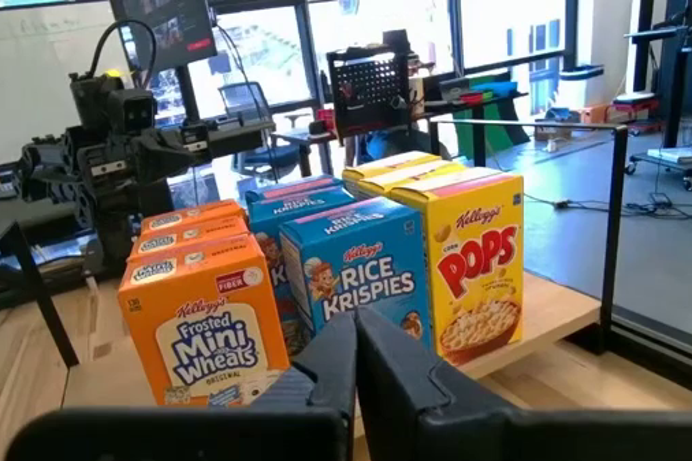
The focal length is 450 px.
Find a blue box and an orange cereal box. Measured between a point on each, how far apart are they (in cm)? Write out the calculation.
Blue box: at (275, 211), depth ≈ 28.8 cm
Orange cereal box: at (185, 218), depth ≈ 31.2 cm
Gap in the image plane ≈ 6.5 cm
Depth gap = 31.2 - 28.8 = 2.4 cm
Distance = sqrt(gap in the image plane^2 + depth gap^2) = sqrt(6.5^2 + 2.4^2) = 6.9 cm
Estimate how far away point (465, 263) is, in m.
0.277
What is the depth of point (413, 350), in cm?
7.9
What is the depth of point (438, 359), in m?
0.077
